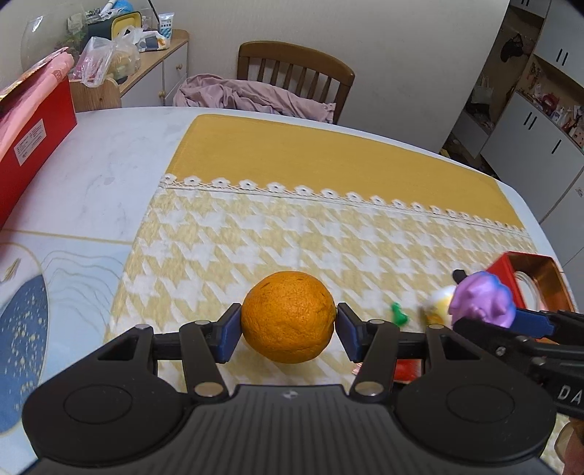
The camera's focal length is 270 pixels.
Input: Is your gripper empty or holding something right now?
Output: It is holding something between its fingers.
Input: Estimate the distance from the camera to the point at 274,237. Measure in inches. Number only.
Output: 11.5
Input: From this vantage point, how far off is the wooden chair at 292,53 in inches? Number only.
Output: 32.8
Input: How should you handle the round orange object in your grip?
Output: Hold it gently but firmly so that it isn't squashed and doesn't roll out of the grip.
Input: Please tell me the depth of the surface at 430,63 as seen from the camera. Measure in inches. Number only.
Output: 35.0
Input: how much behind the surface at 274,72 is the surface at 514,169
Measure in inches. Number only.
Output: 32.3
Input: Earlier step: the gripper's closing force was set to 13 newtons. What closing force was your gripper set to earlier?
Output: It was set to 13 newtons.
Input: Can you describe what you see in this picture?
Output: A black gripper holds a round orange object over a table with a yellow and cream patterned covering, with several colourful items at the right and a wooden chair at the far side.
